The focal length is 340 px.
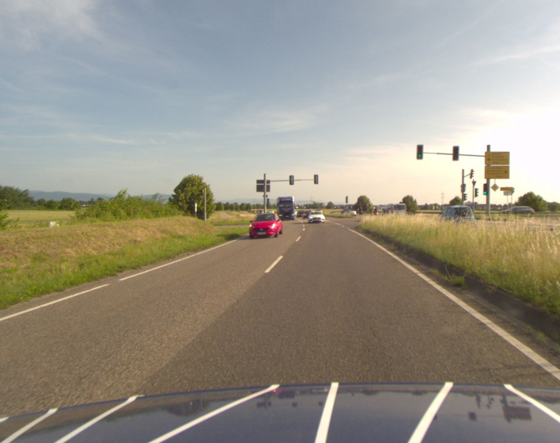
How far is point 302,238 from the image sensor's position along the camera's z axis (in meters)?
19.8

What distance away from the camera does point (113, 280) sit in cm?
997

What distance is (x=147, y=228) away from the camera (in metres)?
17.4

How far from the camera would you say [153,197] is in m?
26.6

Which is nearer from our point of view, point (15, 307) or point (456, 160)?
point (15, 307)

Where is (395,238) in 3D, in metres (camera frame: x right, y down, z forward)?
(5.22, 0.73, 14.32)

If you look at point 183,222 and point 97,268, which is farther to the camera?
point 183,222

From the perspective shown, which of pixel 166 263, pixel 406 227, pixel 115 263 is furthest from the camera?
pixel 406 227

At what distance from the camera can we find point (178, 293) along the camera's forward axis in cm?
779

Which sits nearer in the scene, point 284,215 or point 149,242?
point 149,242

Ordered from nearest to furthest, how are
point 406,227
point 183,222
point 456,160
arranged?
point 406,227, point 183,222, point 456,160

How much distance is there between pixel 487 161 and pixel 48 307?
113ft

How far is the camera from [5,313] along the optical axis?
7021 mm

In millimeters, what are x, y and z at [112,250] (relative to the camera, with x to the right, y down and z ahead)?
(-5717, 1005, 13089)

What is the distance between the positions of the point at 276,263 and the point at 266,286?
309 cm

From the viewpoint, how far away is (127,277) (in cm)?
1055

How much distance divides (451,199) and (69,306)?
7690 centimetres

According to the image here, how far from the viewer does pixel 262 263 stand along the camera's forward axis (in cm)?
1131

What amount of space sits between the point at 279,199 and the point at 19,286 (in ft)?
162

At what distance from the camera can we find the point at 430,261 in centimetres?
856

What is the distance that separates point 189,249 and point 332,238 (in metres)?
7.39

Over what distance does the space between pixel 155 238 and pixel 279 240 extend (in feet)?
21.3

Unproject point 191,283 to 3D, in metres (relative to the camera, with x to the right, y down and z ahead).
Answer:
(-2.04, 1.50, 8.75)
